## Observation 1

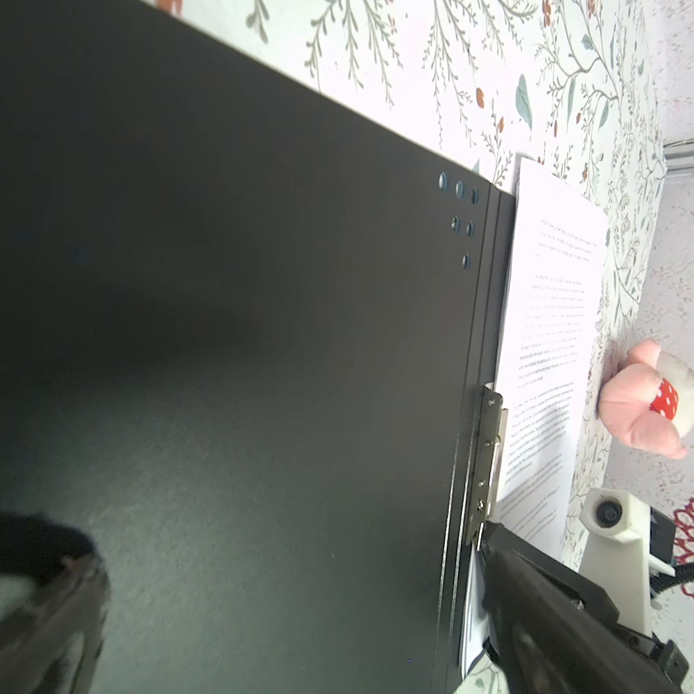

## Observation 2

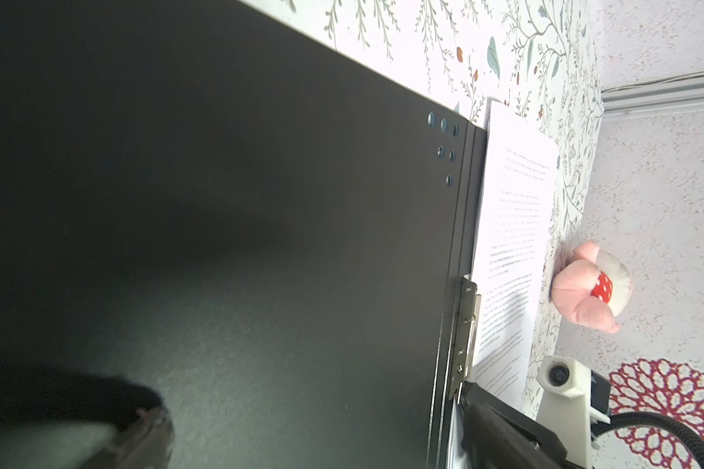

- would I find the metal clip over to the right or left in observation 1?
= right
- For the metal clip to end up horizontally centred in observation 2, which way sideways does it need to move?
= left
